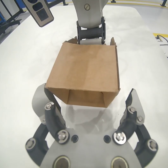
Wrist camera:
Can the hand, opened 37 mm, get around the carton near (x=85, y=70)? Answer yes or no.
no
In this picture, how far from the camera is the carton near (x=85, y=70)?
97 mm
